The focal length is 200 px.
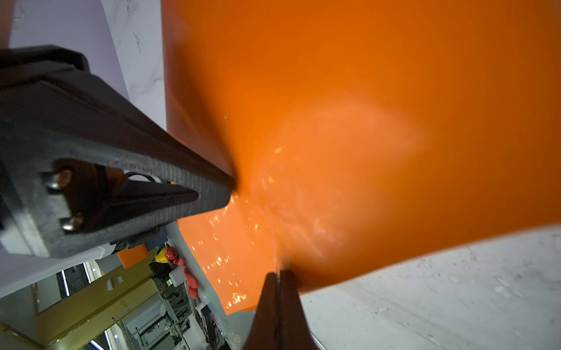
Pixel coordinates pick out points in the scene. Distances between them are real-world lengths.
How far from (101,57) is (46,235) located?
0.583 meters

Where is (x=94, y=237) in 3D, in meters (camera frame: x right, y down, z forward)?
(-0.080, 0.028, 0.086)

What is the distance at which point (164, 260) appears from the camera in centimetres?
78.2

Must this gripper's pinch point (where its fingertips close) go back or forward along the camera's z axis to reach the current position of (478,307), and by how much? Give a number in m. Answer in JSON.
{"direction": "forward", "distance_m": 0.018}

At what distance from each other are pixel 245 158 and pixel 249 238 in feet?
0.146

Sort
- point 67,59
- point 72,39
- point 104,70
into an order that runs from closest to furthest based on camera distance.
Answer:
point 67,59 < point 72,39 < point 104,70

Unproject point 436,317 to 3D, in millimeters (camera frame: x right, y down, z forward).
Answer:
(106, 92, 131)

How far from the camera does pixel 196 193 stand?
0.317 feet

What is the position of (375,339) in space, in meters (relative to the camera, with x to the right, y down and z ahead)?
(0.088, 0.142, 0.176)

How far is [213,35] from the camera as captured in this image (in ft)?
0.240

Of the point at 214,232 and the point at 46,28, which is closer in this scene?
the point at 214,232

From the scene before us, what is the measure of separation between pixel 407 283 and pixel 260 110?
0.496 feet

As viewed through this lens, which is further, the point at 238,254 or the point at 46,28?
the point at 46,28

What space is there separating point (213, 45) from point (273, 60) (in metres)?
0.030

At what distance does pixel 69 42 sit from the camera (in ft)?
1.406

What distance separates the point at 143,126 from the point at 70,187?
0.110 feet

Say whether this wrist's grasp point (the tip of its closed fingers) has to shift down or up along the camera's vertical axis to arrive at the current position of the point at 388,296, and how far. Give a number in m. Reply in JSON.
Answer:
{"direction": "down", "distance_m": 0.042}

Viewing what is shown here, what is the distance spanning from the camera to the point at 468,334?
0.121 metres

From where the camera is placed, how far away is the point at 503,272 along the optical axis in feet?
0.326

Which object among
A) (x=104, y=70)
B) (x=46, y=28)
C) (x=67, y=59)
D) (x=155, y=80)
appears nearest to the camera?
(x=67, y=59)

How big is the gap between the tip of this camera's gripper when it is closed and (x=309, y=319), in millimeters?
196

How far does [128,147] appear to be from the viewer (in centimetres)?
7.3

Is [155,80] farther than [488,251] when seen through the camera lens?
Yes

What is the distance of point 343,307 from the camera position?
19.3 cm

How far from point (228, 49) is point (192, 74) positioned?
31 mm

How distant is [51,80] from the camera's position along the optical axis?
0.236ft

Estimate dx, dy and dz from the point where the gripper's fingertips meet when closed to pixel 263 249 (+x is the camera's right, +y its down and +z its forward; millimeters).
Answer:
(-6, -11, 8)
